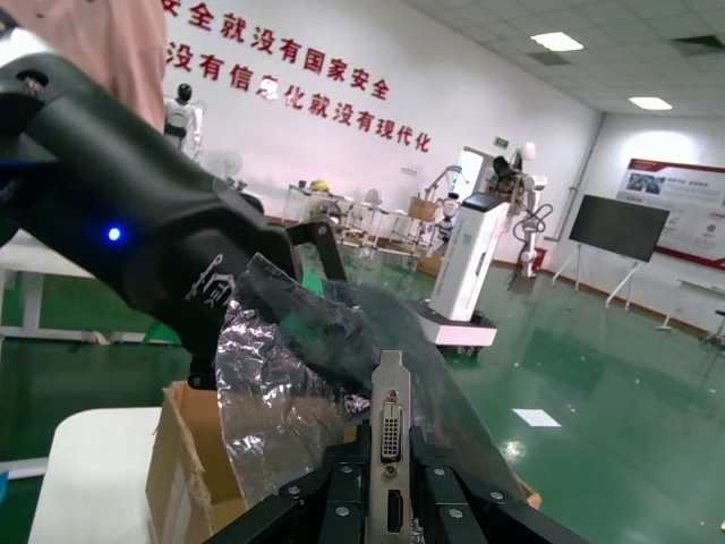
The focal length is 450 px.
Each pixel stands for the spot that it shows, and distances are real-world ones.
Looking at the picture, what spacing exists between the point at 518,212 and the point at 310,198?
3820 mm

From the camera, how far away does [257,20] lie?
581.0 cm

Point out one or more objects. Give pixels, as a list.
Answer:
- graphics card (392, 422)
- bag (283, 397)

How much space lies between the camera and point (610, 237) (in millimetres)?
7360

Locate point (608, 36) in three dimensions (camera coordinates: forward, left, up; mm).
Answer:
(5676, -3156, 3080)

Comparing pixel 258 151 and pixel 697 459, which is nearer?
pixel 697 459

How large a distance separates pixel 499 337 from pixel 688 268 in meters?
4.461

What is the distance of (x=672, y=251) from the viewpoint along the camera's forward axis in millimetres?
6882

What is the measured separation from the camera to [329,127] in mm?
6457

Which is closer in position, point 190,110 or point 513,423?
point 513,423

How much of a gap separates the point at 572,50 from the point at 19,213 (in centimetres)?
753.3

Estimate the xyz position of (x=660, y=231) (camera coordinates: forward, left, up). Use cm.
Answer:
(675.3, -454.9, 66.4)

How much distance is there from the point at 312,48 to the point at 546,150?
4.400 metres

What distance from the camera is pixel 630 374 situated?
417.1 cm

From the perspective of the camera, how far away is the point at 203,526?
1.046 feet

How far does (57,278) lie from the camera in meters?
2.828

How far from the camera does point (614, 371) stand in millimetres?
4159

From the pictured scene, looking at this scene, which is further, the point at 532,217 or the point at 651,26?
the point at 651,26
